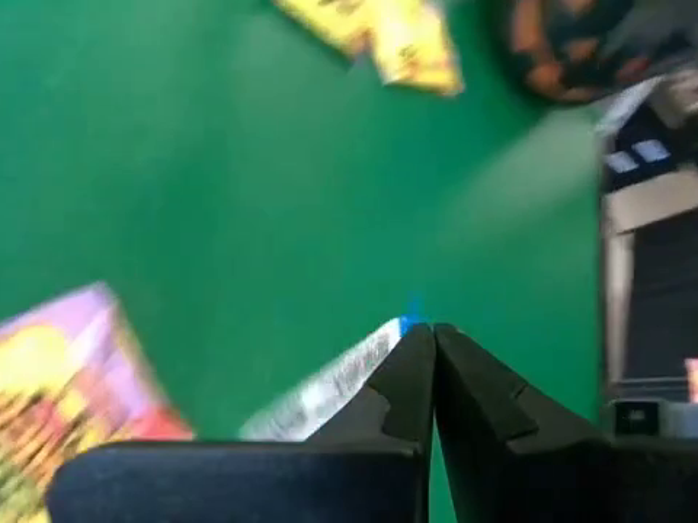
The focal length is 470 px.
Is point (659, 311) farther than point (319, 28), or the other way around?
point (659, 311)

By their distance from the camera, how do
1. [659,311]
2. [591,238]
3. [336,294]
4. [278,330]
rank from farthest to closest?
[659,311], [591,238], [336,294], [278,330]

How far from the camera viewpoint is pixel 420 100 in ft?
1.071

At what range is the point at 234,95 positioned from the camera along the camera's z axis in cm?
24.7

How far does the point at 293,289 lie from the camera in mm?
239

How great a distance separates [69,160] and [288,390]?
134mm

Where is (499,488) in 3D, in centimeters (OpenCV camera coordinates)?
(2.0, 3.0, 5.9)

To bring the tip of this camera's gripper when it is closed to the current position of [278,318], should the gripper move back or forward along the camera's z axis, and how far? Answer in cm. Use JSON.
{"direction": "forward", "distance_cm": 12.3}

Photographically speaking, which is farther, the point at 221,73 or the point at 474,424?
the point at 221,73

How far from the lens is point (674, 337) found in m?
1.793

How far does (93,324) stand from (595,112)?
1.659 ft

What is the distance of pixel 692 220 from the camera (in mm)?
1981

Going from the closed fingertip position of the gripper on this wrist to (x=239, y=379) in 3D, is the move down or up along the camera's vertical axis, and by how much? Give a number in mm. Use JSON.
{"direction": "down", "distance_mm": 33}

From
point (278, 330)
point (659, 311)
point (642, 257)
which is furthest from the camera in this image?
point (642, 257)

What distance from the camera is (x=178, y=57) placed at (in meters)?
0.235

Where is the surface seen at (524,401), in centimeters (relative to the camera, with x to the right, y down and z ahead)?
(2.5, 2.0, 6.6)

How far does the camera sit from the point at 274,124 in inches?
10.06

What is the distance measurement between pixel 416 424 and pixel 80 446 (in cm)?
15.4

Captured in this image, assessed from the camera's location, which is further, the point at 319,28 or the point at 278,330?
the point at 319,28

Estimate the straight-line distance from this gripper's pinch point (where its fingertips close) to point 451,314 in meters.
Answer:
0.193

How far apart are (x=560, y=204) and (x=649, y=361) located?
184.6 cm

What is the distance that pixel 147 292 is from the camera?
7.97 inches

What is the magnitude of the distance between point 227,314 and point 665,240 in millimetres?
2377

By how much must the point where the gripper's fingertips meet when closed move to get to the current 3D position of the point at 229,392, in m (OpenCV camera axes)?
(-0.072, 0.037, 0.102)

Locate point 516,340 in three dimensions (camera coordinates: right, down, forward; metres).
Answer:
(0.120, 0.056, 0.325)

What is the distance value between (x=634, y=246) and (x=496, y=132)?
221.7 cm

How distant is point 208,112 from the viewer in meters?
0.237
